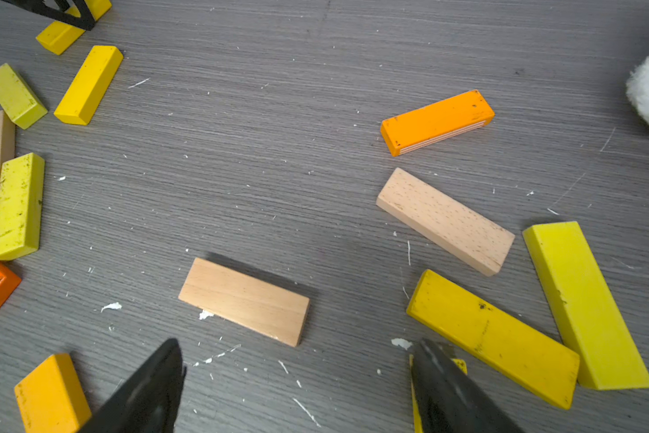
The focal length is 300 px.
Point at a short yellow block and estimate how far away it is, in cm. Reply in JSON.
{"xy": [80, 103], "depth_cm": 30.2}
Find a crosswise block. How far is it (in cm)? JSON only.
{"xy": [23, 106], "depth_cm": 31.1}
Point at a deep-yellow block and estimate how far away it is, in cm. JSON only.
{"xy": [589, 319], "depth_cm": 17.5}
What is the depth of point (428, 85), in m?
0.279
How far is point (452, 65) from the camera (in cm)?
28.7
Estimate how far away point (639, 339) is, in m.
0.179
